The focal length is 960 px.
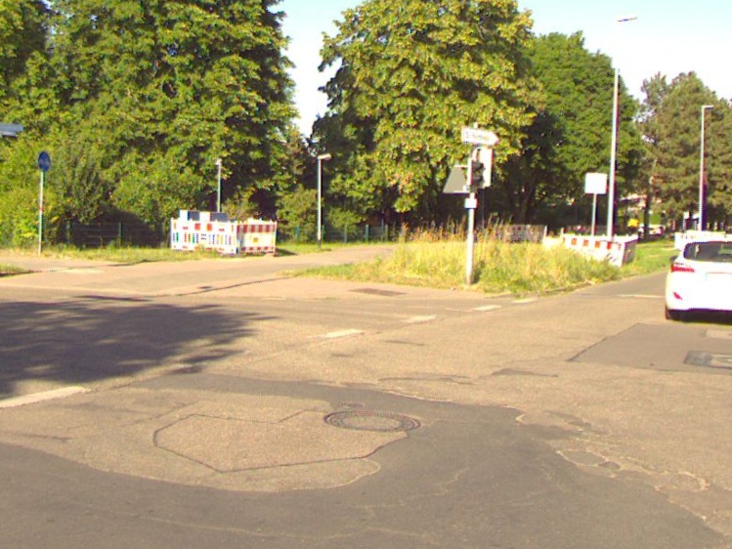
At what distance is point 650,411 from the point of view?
8.11 meters

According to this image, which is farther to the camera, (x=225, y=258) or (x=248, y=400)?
(x=225, y=258)

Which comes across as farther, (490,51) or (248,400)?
(490,51)

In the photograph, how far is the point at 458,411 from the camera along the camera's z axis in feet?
23.6

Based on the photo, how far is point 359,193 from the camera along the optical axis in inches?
1967

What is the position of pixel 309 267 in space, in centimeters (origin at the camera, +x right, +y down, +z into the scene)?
(-140, -17, 2346)

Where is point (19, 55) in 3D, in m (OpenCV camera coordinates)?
(-15.27, -9.35, 40.44)

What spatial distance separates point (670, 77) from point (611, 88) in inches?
539

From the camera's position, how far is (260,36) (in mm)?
43153

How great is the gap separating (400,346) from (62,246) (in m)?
17.7

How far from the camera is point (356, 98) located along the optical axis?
54735 mm

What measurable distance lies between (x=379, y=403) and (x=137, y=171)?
2878 centimetres

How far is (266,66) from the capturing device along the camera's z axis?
140 feet

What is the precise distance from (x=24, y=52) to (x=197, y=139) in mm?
9429

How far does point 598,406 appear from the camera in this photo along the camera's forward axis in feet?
26.8

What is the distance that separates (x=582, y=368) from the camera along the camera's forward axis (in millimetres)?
10287

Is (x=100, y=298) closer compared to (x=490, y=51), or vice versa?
(x=100, y=298)

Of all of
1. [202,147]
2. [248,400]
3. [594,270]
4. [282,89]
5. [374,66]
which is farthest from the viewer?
[374,66]

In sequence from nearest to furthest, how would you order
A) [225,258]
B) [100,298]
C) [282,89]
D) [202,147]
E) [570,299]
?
[100,298] < [570,299] < [225,258] < [202,147] < [282,89]

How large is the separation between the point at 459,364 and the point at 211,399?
321cm

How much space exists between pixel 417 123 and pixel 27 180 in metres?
31.1

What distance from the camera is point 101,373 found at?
830 centimetres

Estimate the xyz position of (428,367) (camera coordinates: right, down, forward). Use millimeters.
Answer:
(568, 867, 9657)
